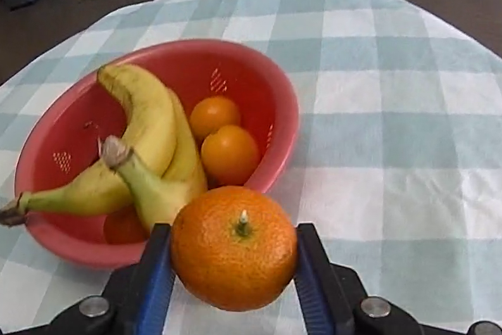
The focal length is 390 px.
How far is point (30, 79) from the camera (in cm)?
44.4
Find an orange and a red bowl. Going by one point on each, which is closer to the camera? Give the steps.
Orange: pixel (232, 238), depth: about 10.2 cm
Red bowl: pixel (197, 69), depth: about 30.7 cm
Depths: 10.2 < 30.7
Answer: orange
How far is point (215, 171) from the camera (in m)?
0.246
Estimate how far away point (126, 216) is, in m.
0.216
